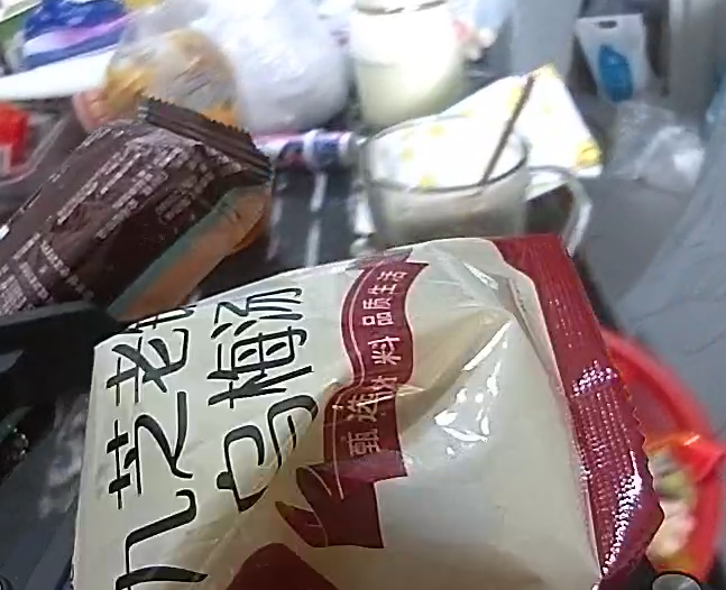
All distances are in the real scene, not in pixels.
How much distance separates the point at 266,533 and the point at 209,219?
8.7cm

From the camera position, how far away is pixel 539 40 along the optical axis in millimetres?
605

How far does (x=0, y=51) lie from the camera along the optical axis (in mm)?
697

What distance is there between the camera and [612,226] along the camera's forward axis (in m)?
1.667

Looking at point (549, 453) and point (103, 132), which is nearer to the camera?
point (549, 453)

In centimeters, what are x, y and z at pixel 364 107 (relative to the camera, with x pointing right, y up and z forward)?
(0.2, 16.7, 60.3)

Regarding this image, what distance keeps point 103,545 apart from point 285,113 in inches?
21.38

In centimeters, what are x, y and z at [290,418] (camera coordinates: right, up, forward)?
(-0.8, -1.3, 7.4)

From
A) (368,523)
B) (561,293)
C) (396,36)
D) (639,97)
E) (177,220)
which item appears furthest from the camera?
(639,97)

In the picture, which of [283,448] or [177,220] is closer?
[283,448]

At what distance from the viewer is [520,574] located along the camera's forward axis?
0.224 feet

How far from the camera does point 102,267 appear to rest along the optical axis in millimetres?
134

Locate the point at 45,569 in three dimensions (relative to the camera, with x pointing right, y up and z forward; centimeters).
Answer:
(-4.1, -3.6, 7.8)

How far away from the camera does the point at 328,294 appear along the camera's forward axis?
0.296 ft

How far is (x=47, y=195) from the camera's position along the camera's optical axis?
0.480ft

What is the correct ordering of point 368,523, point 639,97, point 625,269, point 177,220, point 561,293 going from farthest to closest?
point 639,97 → point 625,269 → point 177,220 → point 561,293 → point 368,523

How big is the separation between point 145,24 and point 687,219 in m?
0.498

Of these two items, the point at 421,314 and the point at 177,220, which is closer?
the point at 421,314

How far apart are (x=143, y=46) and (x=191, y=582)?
0.410 meters

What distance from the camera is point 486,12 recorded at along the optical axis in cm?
60.4

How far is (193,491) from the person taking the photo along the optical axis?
72 mm

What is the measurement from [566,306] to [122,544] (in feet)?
0.226
